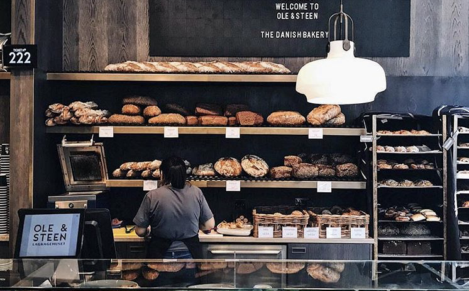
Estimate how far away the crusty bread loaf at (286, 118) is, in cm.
405.5
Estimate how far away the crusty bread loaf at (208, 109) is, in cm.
416.0
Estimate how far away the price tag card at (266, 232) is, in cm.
384.6
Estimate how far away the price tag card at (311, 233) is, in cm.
385.9
